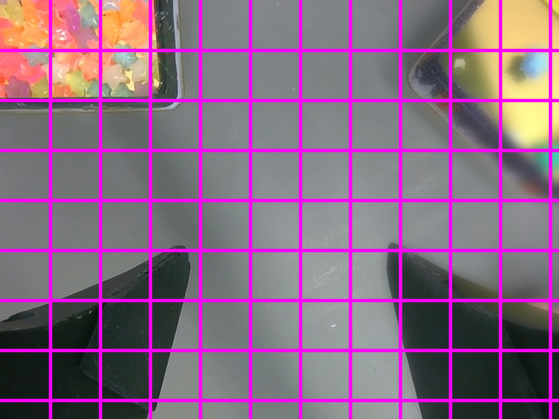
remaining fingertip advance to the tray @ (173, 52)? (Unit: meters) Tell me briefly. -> 0.189 meters ahead.
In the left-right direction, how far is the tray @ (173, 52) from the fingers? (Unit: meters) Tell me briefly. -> Maybe 0.091 meters to the left.
